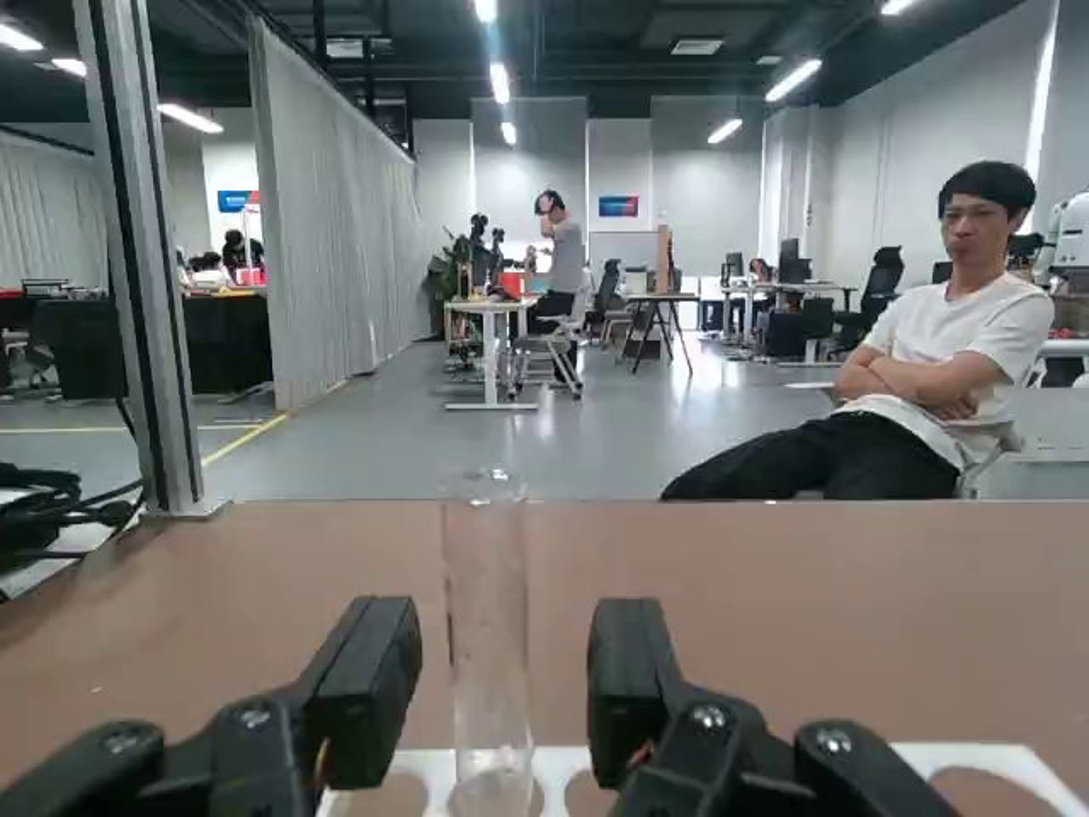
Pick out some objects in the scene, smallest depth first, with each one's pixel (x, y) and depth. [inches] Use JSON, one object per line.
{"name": "metal post", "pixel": [114, 39], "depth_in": 20.3}
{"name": "white desk", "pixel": [487, 310], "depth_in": 169.9}
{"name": "white curtain", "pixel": [347, 251], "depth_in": 218.3}
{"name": "white curtain", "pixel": [51, 218], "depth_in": 219.7}
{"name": "black office chair", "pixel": [885, 276], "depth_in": 235.9}
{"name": "ceiling light", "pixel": [807, 70], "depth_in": 238.0}
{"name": "ceiling light", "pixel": [174, 111], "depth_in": 240.4}
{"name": "computer monitor", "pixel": [795, 271], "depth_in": 254.1}
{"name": "ceiling light", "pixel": [499, 79], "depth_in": 255.4}

